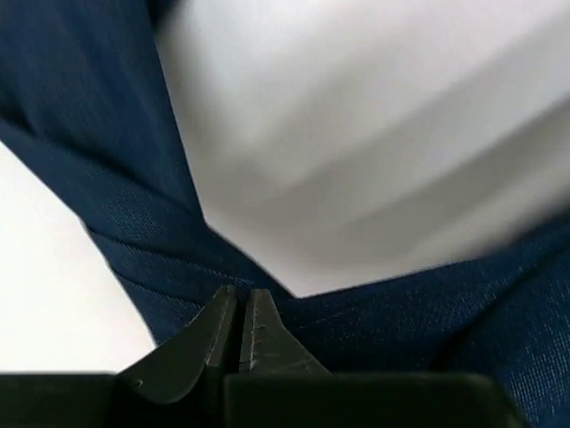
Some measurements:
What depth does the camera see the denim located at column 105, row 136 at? 21.5 centimetres
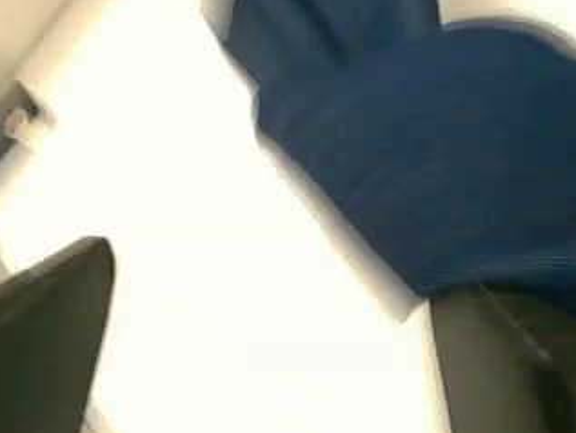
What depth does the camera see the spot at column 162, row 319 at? 54.1 centimetres
